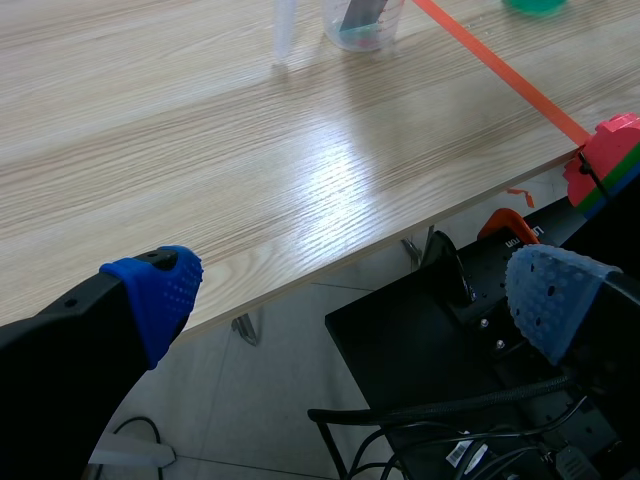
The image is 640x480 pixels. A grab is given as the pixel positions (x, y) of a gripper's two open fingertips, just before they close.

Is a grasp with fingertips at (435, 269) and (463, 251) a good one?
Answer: Yes

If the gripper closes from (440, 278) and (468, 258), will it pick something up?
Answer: Yes

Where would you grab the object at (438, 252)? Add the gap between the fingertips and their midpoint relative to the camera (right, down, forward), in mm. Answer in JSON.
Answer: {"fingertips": [[440, 270], [462, 258]], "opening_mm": 34, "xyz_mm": [166, 22, 507]}

